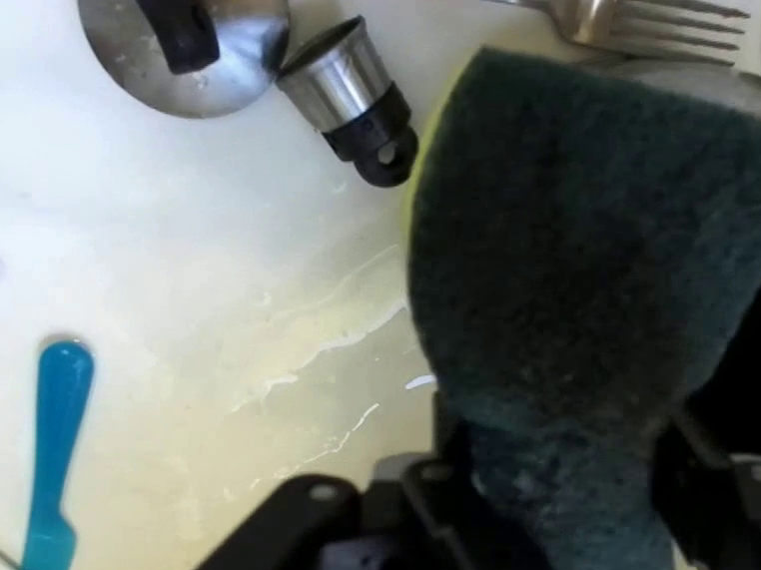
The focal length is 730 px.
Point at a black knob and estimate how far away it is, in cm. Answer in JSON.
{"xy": [184, 38], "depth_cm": 24.2}
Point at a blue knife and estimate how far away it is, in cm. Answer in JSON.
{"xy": [62, 459], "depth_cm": 34.7}
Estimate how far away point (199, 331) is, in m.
0.335
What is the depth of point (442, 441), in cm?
14.1
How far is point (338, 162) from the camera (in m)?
0.313
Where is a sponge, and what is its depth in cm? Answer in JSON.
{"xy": [594, 240], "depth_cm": 12.0}
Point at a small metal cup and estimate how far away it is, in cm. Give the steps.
Location: (345, 91)
Edges: (314, 38), (390, 187)
Size in the image = √((390 - 314)² + (187 - 38)²) = 167 px
Real size ≈ 6.3 cm
Distance from the camera = focal length · real size / size in the image = 730 · 6.3 / 167 = 27.5 cm
